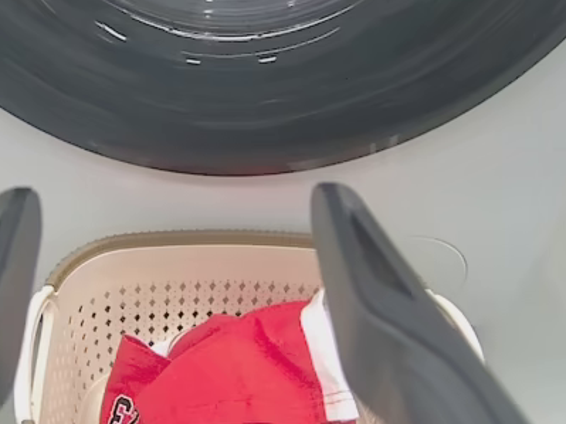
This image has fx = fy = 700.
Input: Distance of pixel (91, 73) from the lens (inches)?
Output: 17.6 in
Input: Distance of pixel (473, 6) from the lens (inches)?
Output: 17.0 in
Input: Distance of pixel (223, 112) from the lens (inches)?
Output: 18.4 in
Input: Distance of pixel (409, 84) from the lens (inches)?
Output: 18.0 in
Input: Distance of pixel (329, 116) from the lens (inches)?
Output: 18.5 in
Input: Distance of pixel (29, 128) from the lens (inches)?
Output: 19.2 in
